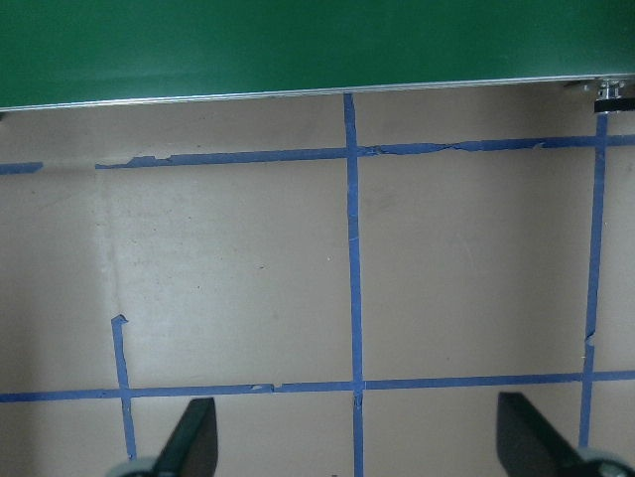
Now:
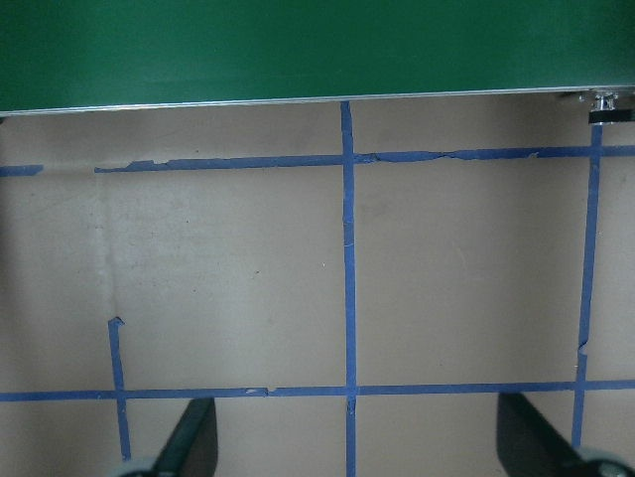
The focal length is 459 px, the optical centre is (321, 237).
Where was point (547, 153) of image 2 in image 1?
[552, 143]
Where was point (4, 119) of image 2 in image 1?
[4, 115]
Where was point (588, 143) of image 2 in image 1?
[594, 133]
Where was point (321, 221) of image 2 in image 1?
[325, 215]
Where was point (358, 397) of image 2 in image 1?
[365, 391]
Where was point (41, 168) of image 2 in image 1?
[41, 165]
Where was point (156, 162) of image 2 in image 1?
[157, 157]
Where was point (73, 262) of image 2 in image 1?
[75, 260]
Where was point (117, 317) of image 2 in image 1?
[120, 315]
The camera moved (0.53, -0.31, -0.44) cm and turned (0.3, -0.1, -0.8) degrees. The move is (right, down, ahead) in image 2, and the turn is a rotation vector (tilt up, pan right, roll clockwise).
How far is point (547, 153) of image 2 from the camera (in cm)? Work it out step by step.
In image 1: (552, 143)
Lens distortion: small
Corrected for the turn = (552, 143) rotated by (-0.3, 0.1, 0.8) degrees = (554, 149)
Disparity in x = 554 - 547 = 7 px, too small to triangulate
Depth: about 44.7 cm
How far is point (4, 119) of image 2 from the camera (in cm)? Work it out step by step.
In image 1: (4, 115)
Lens distortion: small
Corrected for the turn = (4, 115) rotated by (-0.3, 0.1, 0.8) degrees = (7, 113)
Disparity in y = 113 - 119 = -6 px, too small to triangulate
Depth: about 44.7 cm
